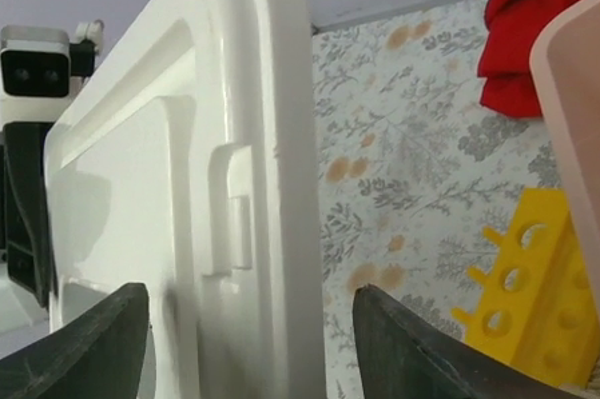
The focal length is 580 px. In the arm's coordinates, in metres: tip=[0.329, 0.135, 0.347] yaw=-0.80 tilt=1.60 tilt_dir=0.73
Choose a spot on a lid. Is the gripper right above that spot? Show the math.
Lid: at (214, 108)
Going straight down, the gripper lands at: (250, 292)
Error right in the image ~ 0.032 m (measured parallel to the ground, though from here the point appears left of the landing spot)
Error up in the image ~ 0.013 m
Image right, in the arm's axes = (cos(yaw), sin(yaw)) = (cos(-0.80), sin(-0.80)) = (0.697, -0.717)
Image up, in the arm's axes = (-sin(yaw), cos(yaw)) = (0.717, 0.697)
Move = error right * image right + error up * image up = 0.032 * (0.697, -0.717) + 0.013 * (0.717, 0.697) = (0.032, -0.014) m
New position = tip + move = (0.329, 0.135) + (0.032, -0.014) = (0.361, 0.121) m
Distance to move = sqrt(0.032**2 + (-0.014)**2) = 0.035 m
Lined up (within 0.02 m)? 0.035 >= 0.02, so no
